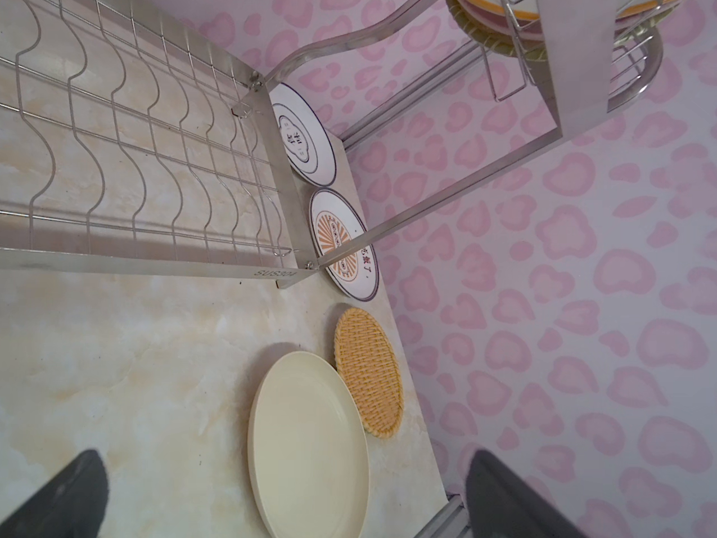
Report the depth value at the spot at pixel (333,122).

875 millimetres.

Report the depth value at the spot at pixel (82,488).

74 millimetres.

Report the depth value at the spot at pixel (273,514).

354 millimetres.

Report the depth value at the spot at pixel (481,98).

813 millimetres.

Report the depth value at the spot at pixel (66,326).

246 millimetres.

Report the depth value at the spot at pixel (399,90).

856 millimetres.

